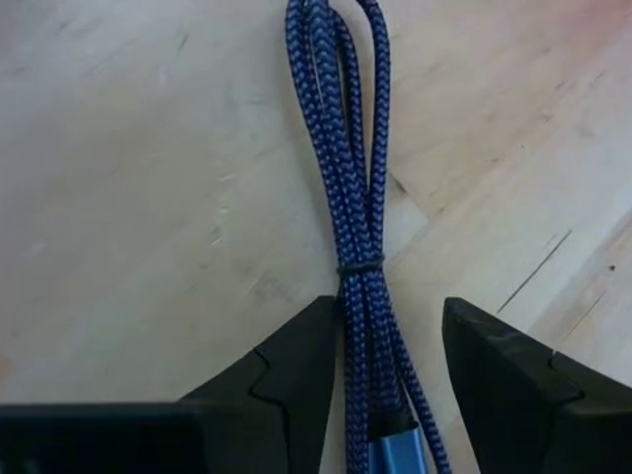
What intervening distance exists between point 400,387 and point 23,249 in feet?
0.280

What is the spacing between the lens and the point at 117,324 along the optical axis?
92mm

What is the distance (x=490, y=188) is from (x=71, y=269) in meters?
0.099

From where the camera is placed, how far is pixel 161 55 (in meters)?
0.092

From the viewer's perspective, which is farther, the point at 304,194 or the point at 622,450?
the point at 304,194

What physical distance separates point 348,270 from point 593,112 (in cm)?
8.5

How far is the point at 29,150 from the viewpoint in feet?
0.290

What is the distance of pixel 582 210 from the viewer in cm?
11.4

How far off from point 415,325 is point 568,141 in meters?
0.067

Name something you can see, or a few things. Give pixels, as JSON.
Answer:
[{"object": "dark blue braided cable", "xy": [357, 198]}]

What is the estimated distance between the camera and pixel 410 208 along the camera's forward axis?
0.341 feet

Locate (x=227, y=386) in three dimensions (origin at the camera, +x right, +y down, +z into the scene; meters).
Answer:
(-0.013, 0.022, 0.063)

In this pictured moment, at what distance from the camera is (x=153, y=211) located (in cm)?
9.3

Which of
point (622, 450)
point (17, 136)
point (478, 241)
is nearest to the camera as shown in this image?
point (622, 450)

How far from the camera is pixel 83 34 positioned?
3.53 inches

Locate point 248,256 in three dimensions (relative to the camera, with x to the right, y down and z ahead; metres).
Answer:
(-0.015, 0.004, 0.097)

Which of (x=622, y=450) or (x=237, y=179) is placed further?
(x=237, y=179)

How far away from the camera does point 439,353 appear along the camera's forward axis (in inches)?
4.20
